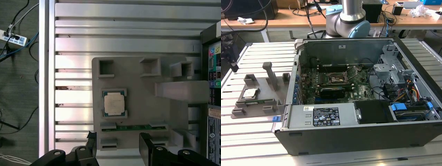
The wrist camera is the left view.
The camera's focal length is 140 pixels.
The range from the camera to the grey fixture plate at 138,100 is 31 cm.
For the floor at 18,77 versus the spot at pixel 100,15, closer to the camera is the spot at pixel 100,15.
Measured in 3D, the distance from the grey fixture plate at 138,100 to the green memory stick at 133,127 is 6 cm.
